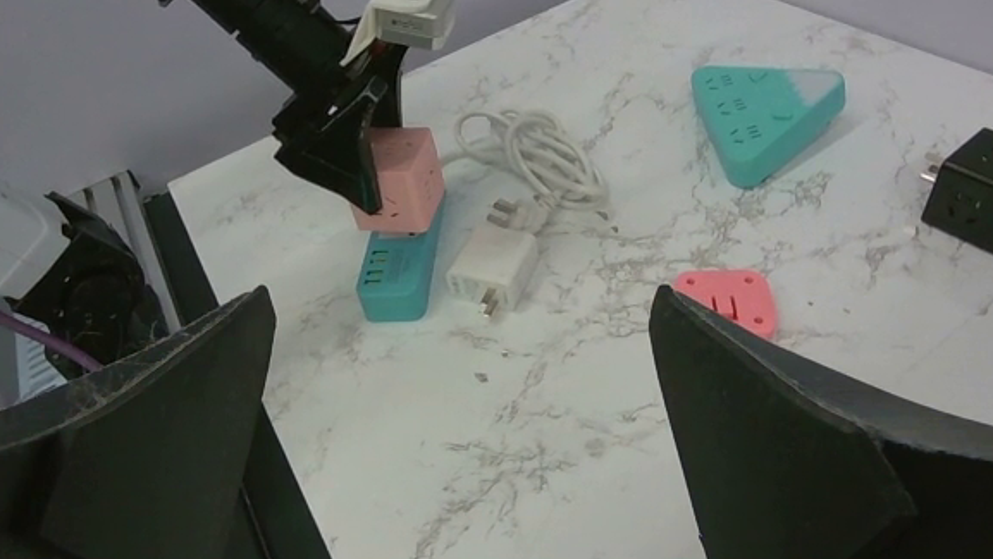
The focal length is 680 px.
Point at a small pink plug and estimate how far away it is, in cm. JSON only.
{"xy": [405, 152], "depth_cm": 50.4}
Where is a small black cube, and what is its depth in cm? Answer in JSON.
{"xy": [974, 203], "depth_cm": 46.5}
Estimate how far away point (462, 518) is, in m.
0.40
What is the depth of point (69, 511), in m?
0.07
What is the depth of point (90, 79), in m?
0.69
